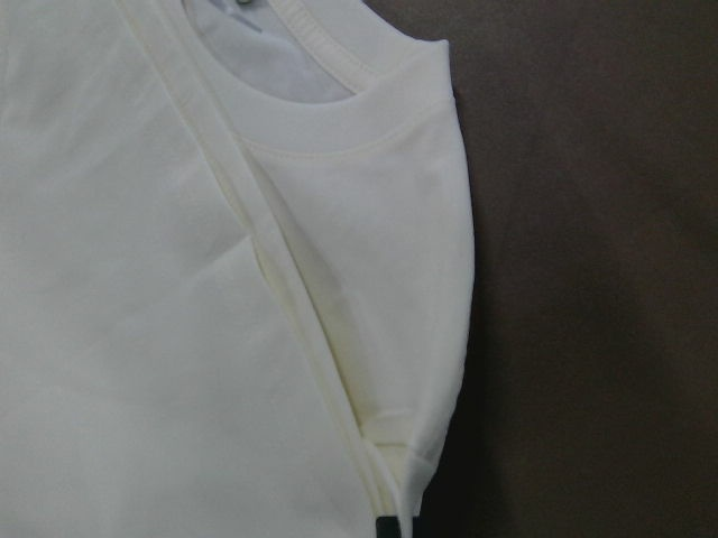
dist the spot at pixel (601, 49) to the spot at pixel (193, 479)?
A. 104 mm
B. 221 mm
B

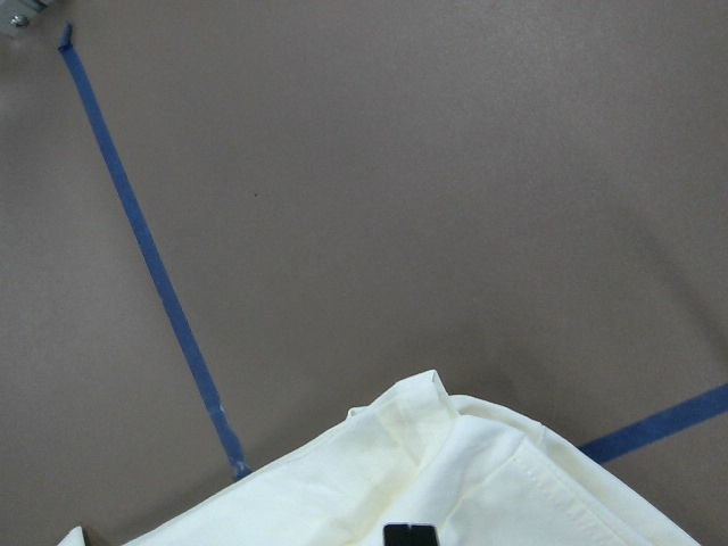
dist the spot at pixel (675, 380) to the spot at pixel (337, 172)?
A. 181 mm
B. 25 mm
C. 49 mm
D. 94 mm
A

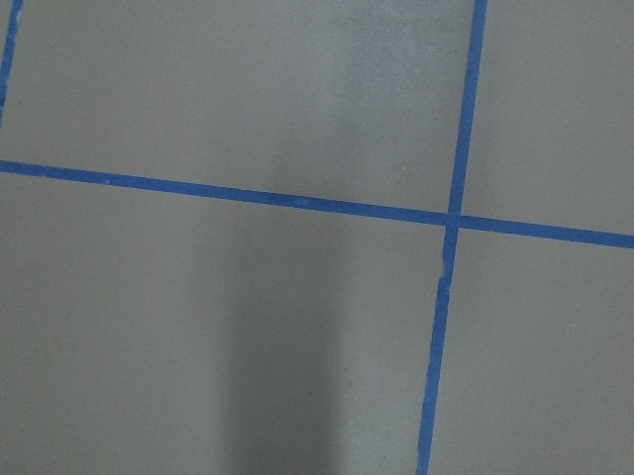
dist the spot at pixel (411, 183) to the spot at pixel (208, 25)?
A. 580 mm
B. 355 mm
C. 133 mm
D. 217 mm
D

